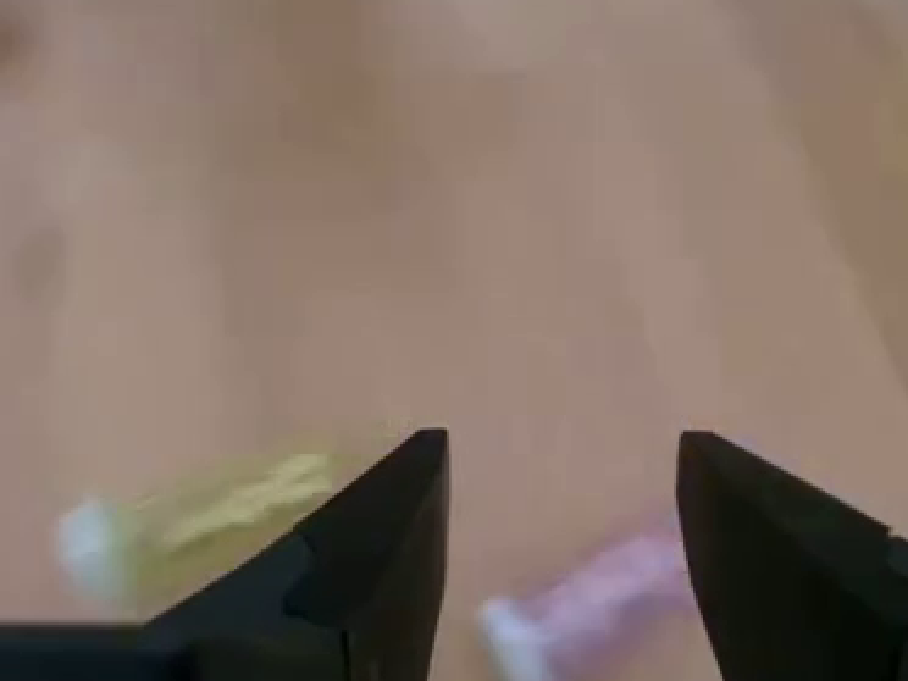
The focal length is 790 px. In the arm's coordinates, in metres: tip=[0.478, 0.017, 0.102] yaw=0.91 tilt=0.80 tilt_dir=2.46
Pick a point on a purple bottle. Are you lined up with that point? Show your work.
Purple bottle: pixel (589, 611)
Spot straight below the gripper: (520, 594)
Gap right in the image ≈ 0.016 m
Gap up in the image ≈ -0.007 m
Image right, in the arm's axes = (cos(yaw), sin(yaw)) = (cos(0.91), sin(0.91)) = (0.614, 0.790)
Image up, in the arm's axes = (-sin(yaw), cos(yaw)) = (-0.790, 0.614)
Move = gap right × image right + gap up × image up = 0.016 × (0.614, 0.790) + (-0.007) × (-0.790, 0.614) = (0.015, 0.008) m
New position = tip + move = (0.478, 0.017) + (0.015, 0.008) = (0.493, 0.025) m
Distance to move = √(0.015² + 0.008²) = 0.017 m
Lined up (within 0.02 m)? 0.017 < 0.02, so yes
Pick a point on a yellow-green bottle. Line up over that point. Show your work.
Yellow-green bottle: pixel (196, 516)
Spot straight below the gripper: (520, 594)
Gap right in the image ≈ -0.085 m
Gap up in the image ≈ 0.019 m
Image right, in the arm's axes = (cos(yaw), sin(yaw)) = (cos(0.91), sin(0.91)) = (0.614, 0.790)
Image up, in the arm's axes = (-sin(yaw), cos(yaw)) = (-0.790, 0.614)
Move = gap right × image right + gap up × image up = -0.085 × (0.614, 0.790) + 0.019 × (-0.790, 0.614) = (-0.067, -0.055) m
New position = tip + move = (0.478, 0.017) + (-0.067, -0.055) = (0.411, -0.038) m
Distance to move = √((-0.067)² + (-0.055)²) = 0.087 m
Lined up before the move (within 0.02 m)? 0.087 ≥ 0.02, so no
